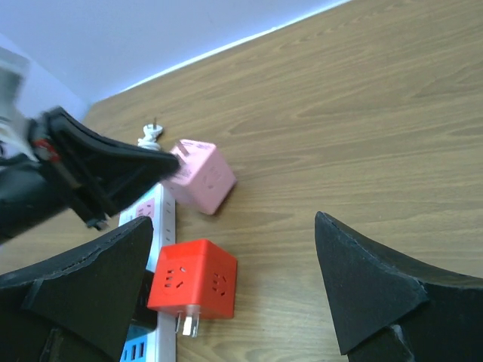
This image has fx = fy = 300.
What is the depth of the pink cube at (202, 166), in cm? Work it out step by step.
Real size ~ 7.4 cm
Edges: (187, 205), (212, 144)
Size in the image = sqrt((212 - 187)**2 + (205 - 144)**2) = 66 px
Depth = focal length * real size / size in the image = 300 * 7.4 / 66 = 33.6 cm
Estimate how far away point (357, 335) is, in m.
0.09
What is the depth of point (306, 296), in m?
0.26
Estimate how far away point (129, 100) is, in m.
0.72
